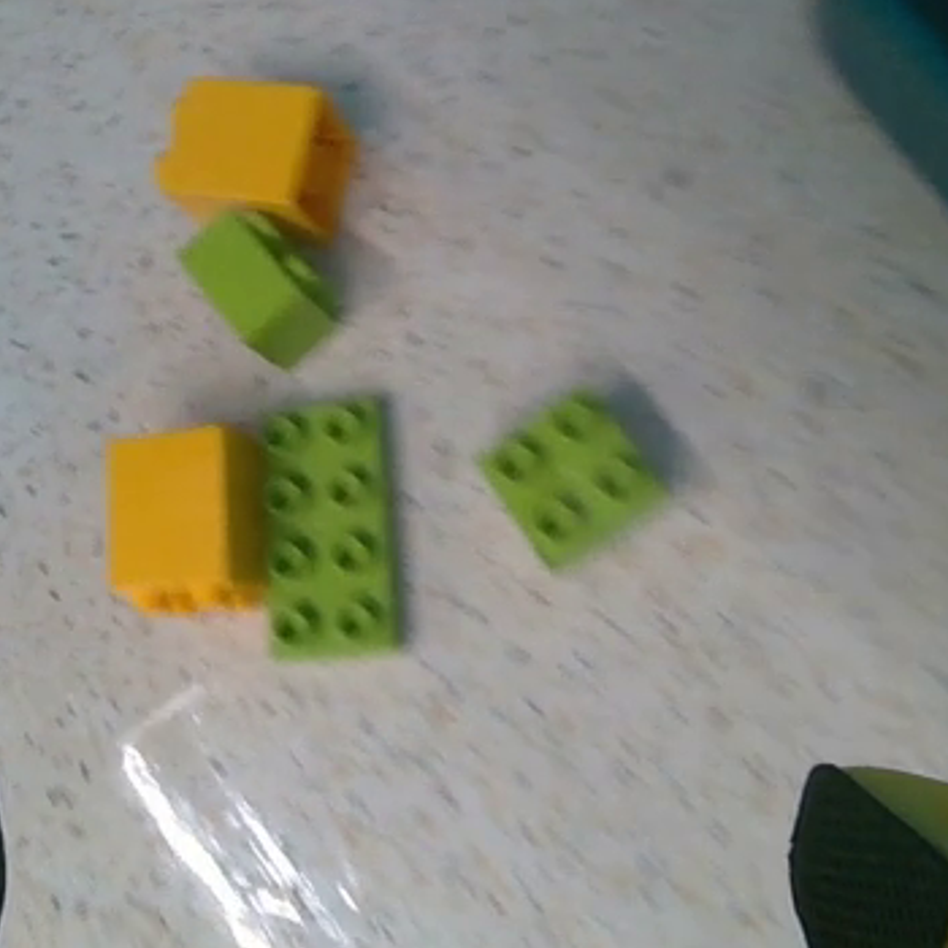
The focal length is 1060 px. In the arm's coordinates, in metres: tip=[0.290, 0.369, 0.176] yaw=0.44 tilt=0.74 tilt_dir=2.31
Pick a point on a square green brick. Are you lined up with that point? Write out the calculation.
Square green brick: at (572, 478)
Where the gripper would land if it went straight down: (578, 737)
Gap right in the image ≈ 0.004 m
Gap up in the image ≈ 0.057 m
Image right, in the arm's axes = (cos(yaw), sin(yaw)) = (cos(0.44), sin(0.44)) = (0.905, 0.426)
Image up, in the arm's axes = (-sin(yaw), cos(yaw)) = (-0.426, 0.905)
Move = gap right × image right + gap up × image up = 0.004 × (0.905, 0.426) + 0.057 × (-0.426, 0.905) = (-0.021, 0.053) m
Target = tip + move = (0.290, 0.369) + (-0.021, 0.053) = (0.269, 0.422) m
Length of the move = √((-0.021)² + 0.053²) = 0.057 m
Lined up (within 0.02 m)? 0.057 ≥ 0.02, so no
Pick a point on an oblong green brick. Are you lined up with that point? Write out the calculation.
Oblong green brick: at (331, 526)
Where the gripper would land if it went straight down: (578, 737)
Gap right in the image ≈ -0.057 m
Gap up in the image ≈ 0.050 m
Image right, in the arm's axes = (cos(yaw), sin(yaw)) = (cos(0.44), sin(0.44)) = (0.905, 0.426)
Image up, in the arm's axes = (-sin(yaw), cos(yaw)) = (-0.426, 0.905)
Move = gap right × image right + gap up × image up = -0.057 × (0.905, 0.426) + 0.050 × (-0.426, 0.905) = (-0.073, 0.021) m
Target = tip + move = (0.290, 0.369) + (-0.073, 0.021) = (0.217, 0.390) m
Length of the move = √((-0.073)² + 0.021²) = 0.076 m
Lined up (within 0.02 m)? 0.076 ≥ 0.02, so no
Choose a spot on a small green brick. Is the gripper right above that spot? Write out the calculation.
Small green brick: at (261, 285)
Where the gripper would land if it went straight down: (578, 737)
Gap right in the image ≈ -0.068 m
Gap up in the image ≈ 0.106 m
Image right, in the arm's axes = (cos(yaw), sin(yaw)) = (cos(0.44), sin(0.44)) = (0.905, 0.426)
Image up, in the arm's axes = (-sin(yaw), cos(yaw)) = (-0.426, 0.905)
Move = gap right × image right + gap up × image up = -0.068 × (0.905, 0.426) + 0.106 × (-0.426, 0.905) = (-0.107, 0.067) m
Target = tip + move = (0.290, 0.369) + (-0.107, 0.067) = (0.183, 0.436) m
Length of the move = √((-0.107)² + 0.067²) = 0.126 m
Lined up (within 0.02 m)? 0.126 ≥ 0.02, so no
